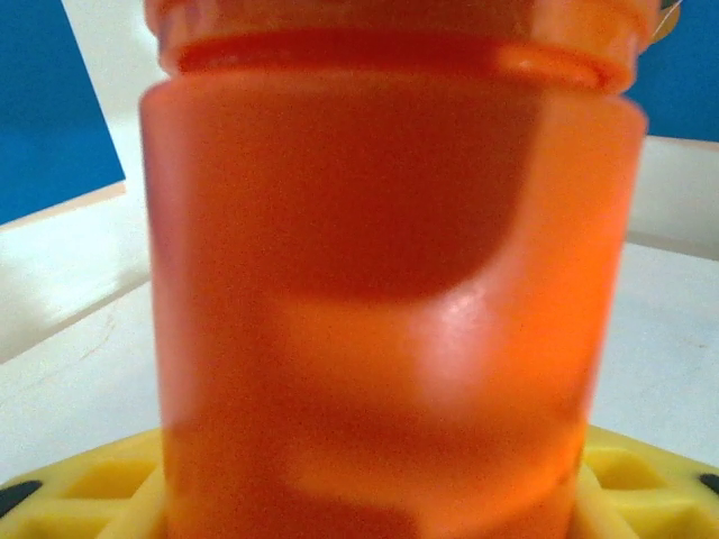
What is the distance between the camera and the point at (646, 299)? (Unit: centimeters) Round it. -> about 48 centimeters
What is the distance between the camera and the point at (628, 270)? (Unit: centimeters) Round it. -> about 53 centimeters
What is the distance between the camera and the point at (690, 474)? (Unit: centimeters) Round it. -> about 6 centimeters
